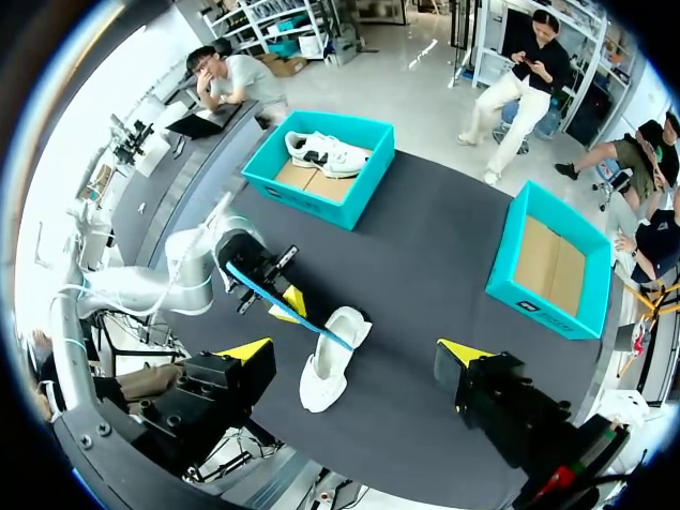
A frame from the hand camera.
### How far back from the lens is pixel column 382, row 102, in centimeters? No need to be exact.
187 cm

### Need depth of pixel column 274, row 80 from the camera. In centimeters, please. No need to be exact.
119 cm

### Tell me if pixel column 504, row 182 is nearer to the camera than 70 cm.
nope

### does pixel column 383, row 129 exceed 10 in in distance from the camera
yep

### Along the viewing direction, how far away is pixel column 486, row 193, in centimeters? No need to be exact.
56 cm

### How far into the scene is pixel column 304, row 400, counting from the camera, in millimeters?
469 mm

